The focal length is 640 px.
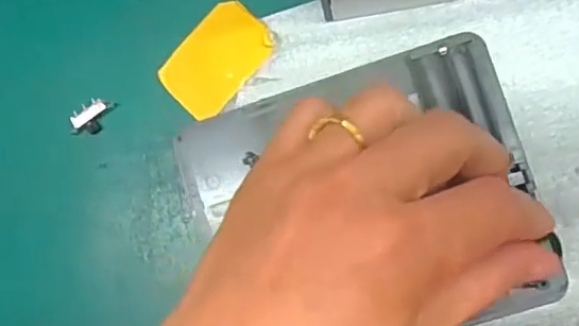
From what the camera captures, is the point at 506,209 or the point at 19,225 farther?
the point at 19,225

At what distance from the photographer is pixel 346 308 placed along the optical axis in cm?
16.4

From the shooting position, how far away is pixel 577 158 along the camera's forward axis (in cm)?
25.0

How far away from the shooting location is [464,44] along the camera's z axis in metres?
0.25

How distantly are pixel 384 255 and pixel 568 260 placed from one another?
0.393ft

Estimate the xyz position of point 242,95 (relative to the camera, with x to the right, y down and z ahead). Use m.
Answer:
(-0.020, -0.029, 0.269)

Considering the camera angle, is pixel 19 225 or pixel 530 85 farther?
pixel 19 225

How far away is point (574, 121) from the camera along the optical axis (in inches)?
9.95

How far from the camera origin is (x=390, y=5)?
26.2cm

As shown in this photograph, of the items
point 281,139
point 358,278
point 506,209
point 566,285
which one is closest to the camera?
point 358,278

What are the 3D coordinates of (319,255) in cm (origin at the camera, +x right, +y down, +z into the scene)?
(0.8, 2.4, 16.8)

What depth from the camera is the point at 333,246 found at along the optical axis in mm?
167

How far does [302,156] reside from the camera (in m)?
0.20

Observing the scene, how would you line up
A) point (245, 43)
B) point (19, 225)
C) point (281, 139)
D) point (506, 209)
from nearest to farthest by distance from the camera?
point (506, 209) → point (281, 139) → point (245, 43) → point (19, 225)

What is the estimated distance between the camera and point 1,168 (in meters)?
0.35

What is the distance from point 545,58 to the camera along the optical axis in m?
0.26

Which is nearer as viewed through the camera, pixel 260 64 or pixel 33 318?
pixel 260 64

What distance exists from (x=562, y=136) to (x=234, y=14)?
14.3 cm

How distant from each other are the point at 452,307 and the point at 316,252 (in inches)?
2.20

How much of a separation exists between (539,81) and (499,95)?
0.055 feet

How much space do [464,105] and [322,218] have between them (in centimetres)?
10.4

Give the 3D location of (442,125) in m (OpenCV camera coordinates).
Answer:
(0.048, -0.012, 0.200)
